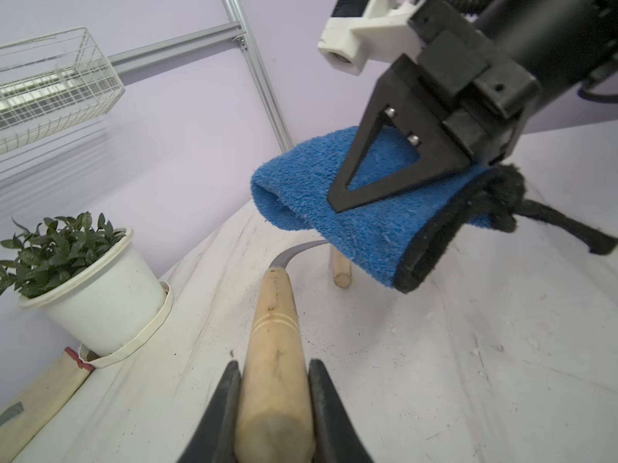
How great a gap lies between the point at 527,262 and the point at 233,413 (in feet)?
1.048

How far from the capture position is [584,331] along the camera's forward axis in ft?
0.733

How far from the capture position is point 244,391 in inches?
3.04

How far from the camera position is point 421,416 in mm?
209

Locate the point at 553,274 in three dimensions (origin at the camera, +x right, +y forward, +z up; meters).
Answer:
(0.220, 0.268, -0.037)

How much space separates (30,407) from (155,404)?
22.8 cm

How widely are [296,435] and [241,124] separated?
771 millimetres

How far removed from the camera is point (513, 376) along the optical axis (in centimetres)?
21.3

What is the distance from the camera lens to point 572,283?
0.841 feet

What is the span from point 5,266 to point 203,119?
480mm

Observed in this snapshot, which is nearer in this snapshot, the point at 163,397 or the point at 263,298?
the point at 263,298

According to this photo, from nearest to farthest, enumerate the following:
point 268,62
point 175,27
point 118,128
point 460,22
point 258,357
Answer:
point 258,357 → point 460,22 → point 118,128 → point 175,27 → point 268,62

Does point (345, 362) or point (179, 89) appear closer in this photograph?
point (345, 362)

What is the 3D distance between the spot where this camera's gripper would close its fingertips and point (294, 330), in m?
0.017

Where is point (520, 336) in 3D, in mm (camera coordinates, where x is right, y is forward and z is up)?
(168, 234, -79)

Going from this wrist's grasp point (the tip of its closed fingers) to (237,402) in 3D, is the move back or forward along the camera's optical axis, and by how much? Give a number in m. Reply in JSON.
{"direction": "back", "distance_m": 0.022}

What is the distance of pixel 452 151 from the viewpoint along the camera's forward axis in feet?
0.448

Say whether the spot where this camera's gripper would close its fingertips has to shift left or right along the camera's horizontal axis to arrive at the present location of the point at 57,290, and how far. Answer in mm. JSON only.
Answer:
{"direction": "left", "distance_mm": 304}

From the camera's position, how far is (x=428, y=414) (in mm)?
209

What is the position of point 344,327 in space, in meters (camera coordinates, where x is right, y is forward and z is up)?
(0.036, 0.293, -0.098)

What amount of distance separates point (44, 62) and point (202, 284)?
448mm

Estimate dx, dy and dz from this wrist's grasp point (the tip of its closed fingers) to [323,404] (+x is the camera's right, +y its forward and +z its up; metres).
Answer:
(0.015, -0.021, 0.004)

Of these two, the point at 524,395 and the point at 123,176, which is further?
the point at 123,176

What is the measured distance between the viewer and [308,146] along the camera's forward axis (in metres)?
0.201

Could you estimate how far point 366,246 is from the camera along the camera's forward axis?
0.168m

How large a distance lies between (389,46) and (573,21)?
0.086 metres

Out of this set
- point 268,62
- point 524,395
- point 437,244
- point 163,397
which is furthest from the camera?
point 268,62
